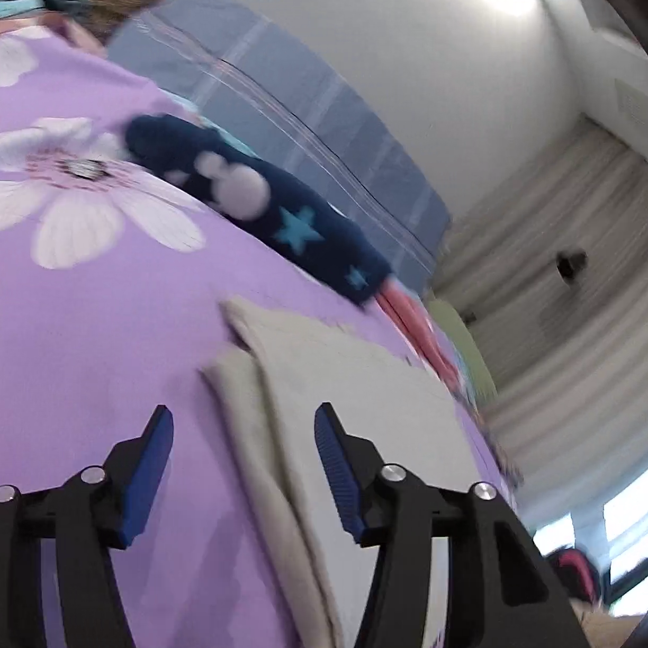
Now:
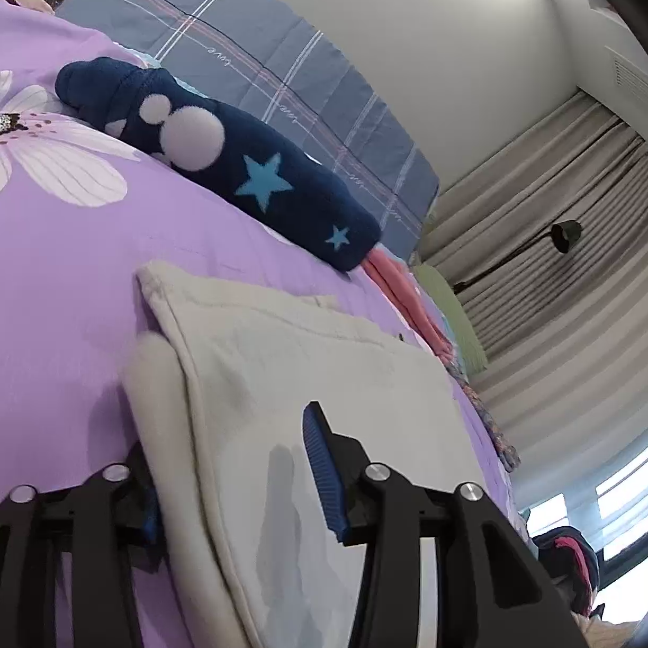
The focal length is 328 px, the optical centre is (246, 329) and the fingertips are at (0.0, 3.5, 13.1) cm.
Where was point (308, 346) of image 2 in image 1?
[339, 364]
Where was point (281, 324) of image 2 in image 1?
[322, 346]
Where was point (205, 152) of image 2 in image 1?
[253, 206]
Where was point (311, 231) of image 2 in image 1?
[335, 271]
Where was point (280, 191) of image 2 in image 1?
[313, 240]
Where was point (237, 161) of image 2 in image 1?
[274, 211]
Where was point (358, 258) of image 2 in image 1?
[371, 293]
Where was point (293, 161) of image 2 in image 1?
[322, 214]
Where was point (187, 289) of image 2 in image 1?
[257, 314]
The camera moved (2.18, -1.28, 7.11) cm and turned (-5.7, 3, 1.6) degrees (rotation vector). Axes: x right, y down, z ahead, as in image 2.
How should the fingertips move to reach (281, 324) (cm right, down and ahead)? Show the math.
Match in image 1: (322, 346)
Lens distortion: too large to triangulate
Depth by eye ≈ 17.0 cm
Right of the camera = (x - centre x) × depth / focal length = (281 - 246) × 17.0 / 328 = 1.8 cm
Down from the camera = (y - centre y) × depth / focal length = (324 - 329) × 17.0 / 328 = -0.3 cm
From the fingertips = (right, down, depth) - fingertips = (1.8, -0.3, 17.0) - (0.0, 3.5, 13.1) = (1.8, -3.8, 3.9) cm
Is that point where the fingertips would close? no
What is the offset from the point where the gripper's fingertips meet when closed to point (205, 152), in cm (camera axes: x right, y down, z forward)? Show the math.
Match in image 1: (253, 206)
Lens distortion: too large to triangulate
Depth by eye ≈ 26.6 cm
Right of the camera ≈ -3.8 cm
Down from the camera ≈ -16.2 cm
From the fingertips = (right, down, depth) - fingertips = (-3.8, -16.2, 26.6) - (0.0, 3.5, 13.1) = (-3.8, -19.7, 13.5) cm
Is that point where the fingertips would close? no
